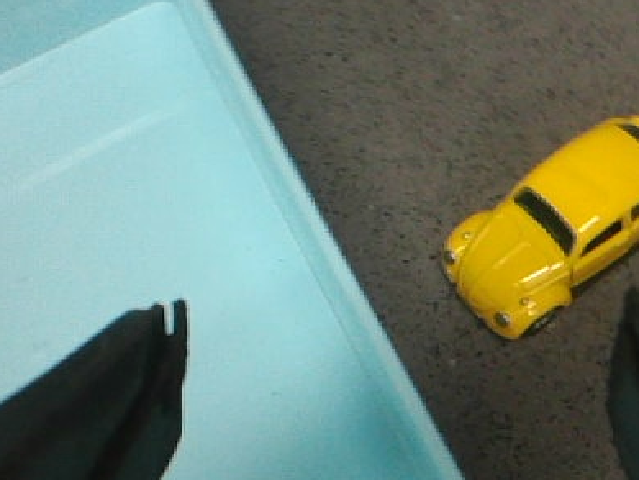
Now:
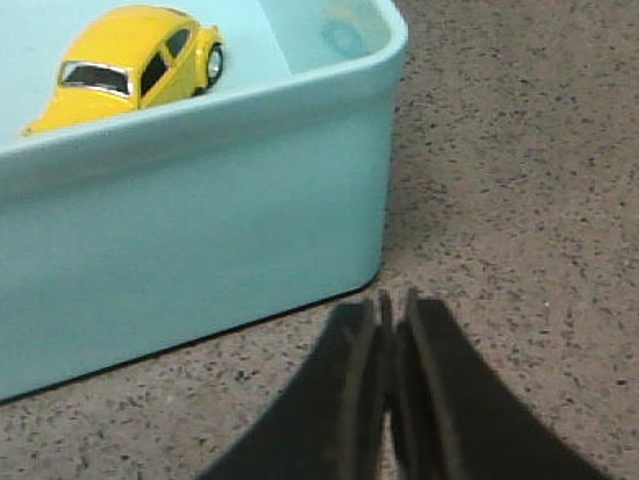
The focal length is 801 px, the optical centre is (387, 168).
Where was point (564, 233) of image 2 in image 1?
out of view
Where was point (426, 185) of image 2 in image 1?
[490, 419]
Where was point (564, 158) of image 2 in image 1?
hidden
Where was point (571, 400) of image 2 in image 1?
out of view
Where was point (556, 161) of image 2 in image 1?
hidden
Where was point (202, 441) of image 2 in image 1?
out of view
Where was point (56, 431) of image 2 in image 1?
out of view
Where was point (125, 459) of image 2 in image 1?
out of view
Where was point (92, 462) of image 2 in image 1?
out of view
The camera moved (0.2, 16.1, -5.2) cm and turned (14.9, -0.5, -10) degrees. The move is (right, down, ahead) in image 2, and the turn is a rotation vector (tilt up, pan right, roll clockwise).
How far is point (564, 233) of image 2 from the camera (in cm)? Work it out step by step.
In image 1: out of view, so can't triangulate
Depth by eye ≈ 29.2 cm
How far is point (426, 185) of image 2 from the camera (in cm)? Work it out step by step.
In image 1: (490, 419)
Lens distortion: small
Without the rotation = (490, 419) rotated by (-14.9, 0.5, 10) degrees = (440, 691)
Parallax in y = 691 − 185 = 506 px
Pixels from centre = 691 − 168 = 523 px
Depth = (focal length × move down − pixels from centre × move ahead) ÷ parallax = (801 × 16.1 − 523 × (-5.2)) ÷ 506 = (12896.1 − (-2719.6)) ÷ 506 = 15615.7 ÷ 506 = 30.9 cm
